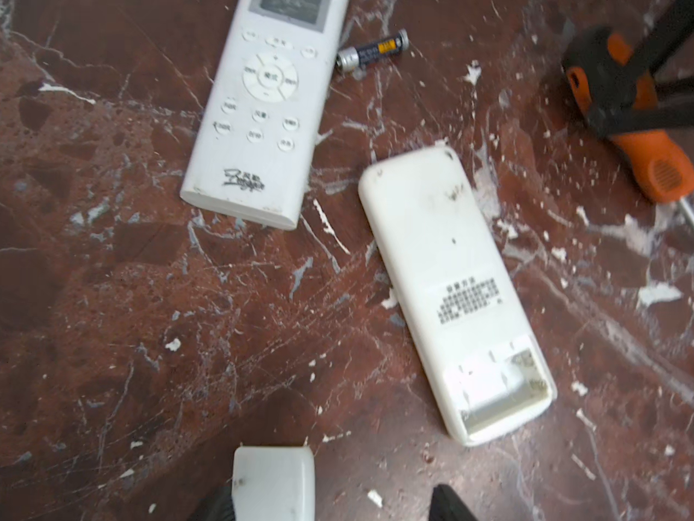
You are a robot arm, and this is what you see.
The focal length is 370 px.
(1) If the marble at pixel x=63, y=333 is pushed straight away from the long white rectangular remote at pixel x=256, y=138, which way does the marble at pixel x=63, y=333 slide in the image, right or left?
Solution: left
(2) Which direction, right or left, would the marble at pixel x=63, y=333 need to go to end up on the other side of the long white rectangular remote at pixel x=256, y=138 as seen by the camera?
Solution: right
